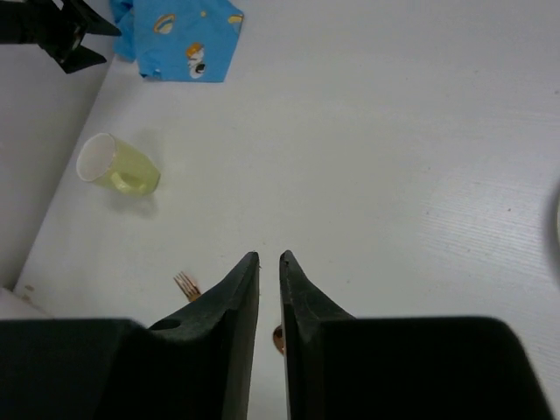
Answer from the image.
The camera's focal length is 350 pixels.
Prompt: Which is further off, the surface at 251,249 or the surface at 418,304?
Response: the surface at 251,249

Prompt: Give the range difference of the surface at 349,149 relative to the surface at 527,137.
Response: 8.5 cm

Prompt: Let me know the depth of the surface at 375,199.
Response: 45.0 cm

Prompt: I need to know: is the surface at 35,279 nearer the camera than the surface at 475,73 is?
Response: no

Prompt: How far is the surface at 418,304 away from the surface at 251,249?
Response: 23.5 cm

